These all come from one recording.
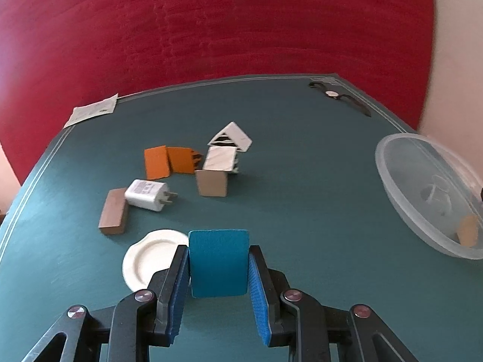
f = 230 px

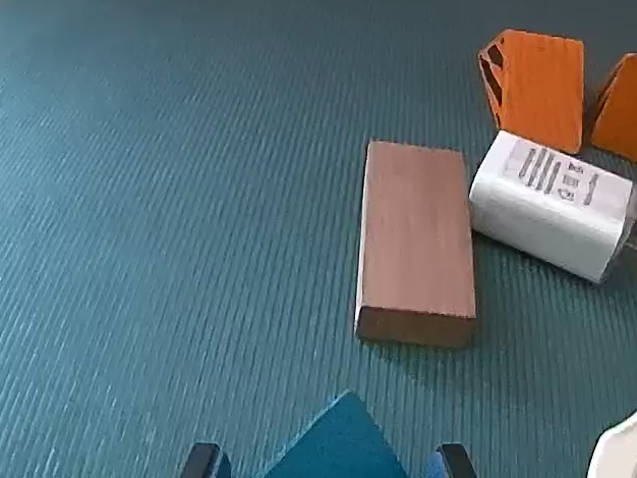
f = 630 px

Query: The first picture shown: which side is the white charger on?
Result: left
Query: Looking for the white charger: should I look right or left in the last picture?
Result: right
